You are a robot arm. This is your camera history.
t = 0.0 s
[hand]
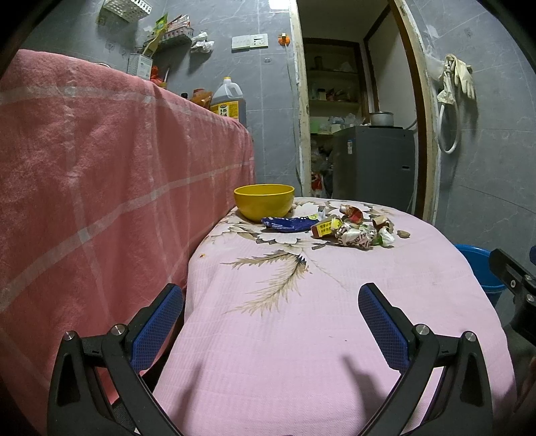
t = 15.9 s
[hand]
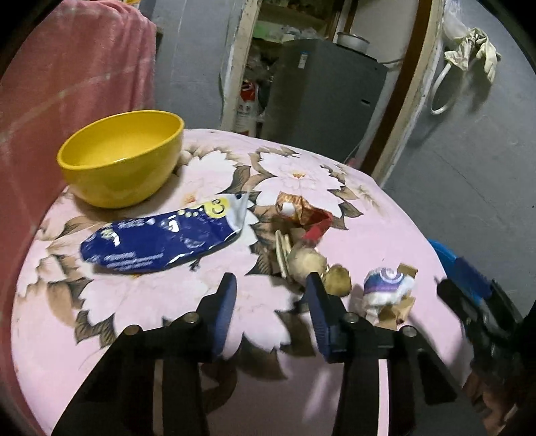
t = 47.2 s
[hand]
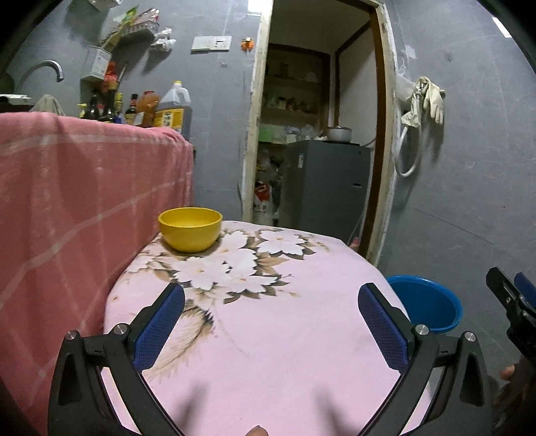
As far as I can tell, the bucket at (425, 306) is 45.8 cm from the camera.
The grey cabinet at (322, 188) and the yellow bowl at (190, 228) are 104.7 cm apart.
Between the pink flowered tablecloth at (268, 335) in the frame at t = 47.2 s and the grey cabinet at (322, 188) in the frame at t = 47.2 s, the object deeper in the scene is the grey cabinet.
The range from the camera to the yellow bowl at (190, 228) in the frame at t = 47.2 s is 35.2 cm.
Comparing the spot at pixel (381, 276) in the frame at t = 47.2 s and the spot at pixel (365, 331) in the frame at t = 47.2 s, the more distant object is the spot at pixel (381, 276) in the frame at t = 47.2 s.
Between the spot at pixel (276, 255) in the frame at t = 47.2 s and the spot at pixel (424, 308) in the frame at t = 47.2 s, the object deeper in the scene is the spot at pixel (424, 308) in the frame at t = 47.2 s.
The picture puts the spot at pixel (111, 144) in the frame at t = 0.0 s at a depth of 12.2 cm.
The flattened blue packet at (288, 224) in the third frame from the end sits 39.0 cm from the camera.
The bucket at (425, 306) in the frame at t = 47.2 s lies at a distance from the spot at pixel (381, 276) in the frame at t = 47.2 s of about 32.8 cm.
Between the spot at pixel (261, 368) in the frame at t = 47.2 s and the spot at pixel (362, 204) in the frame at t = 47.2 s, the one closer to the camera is the spot at pixel (261, 368) in the frame at t = 47.2 s.
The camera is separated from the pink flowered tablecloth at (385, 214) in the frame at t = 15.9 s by 22.4 cm.
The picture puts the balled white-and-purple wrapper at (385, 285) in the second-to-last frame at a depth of 12.0 cm.
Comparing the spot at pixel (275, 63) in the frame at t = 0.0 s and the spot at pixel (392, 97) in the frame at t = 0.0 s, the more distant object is the spot at pixel (392, 97) in the frame at t = 0.0 s.
